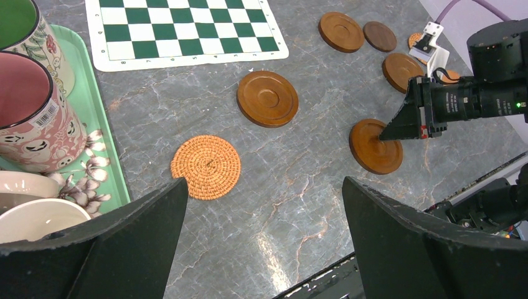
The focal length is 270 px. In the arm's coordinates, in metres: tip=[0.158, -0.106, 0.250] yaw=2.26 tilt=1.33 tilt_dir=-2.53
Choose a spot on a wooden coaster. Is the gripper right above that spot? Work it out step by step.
Wooden coaster: pixel (206, 161)
Going straight down, the gripper lands at: (215, 238)
Offset right in the picture ≈ -0.022 m
Offset up in the picture ≈ 0.107 m
Picture right, in the arm's axes = (cos(yaw), sin(yaw)) = (cos(2.26), sin(2.26)) = (-0.636, 0.772)
Picture up, in the arm's axes = (-sin(yaw), cos(yaw)) = (-0.772, -0.636)
Move = offset right * picture right + offset up * picture up = -0.022 * (-0.636, 0.772) + 0.107 * (-0.772, -0.636) = (-0.069, -0.085) m
Target = tip + move = (0.158, -0.106) + (-0.069, -0.085) = (0.089, -0.191) m
Distance to move = sqrt((-0.069)^2 + (-0.085)^2) = 0.109 m
Lined up (within 0.02 m)? 0.109 >= 0.02, so no
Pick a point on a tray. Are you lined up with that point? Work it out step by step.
Tray: pixel (90, 180)
Going straight down, the gripper lands at: (215, 238)
Offset right in the picture ≈ -0.164 m
Offset up in the picture ≈ 0.065 m
Picture right, in the arm's axes = (cos(yaw), sin(yaw)) = (cos(2.26), sin(2.26)) = (-0.636, 0.772)
Picture up, in the arm's axes = (-sin(yaw), cos(yaw)) = (-0.772, -0.636)
Move = offset right * picture right + offset up * picture up = -0.164 * (-0.636, 0.772) + 0.065 * (-0.772, -0.636) = (0.054, -0.168) m
Target = tip + move = (0.158, -0.106) + (0.054, -0.168) = (0.212, -0.274) m
Distance to move = sqrt(0.054^2 + (-0.168)^2) = 0.176 m
Lined up (within 0.02 m)? 0.176 >= 0.02, so no
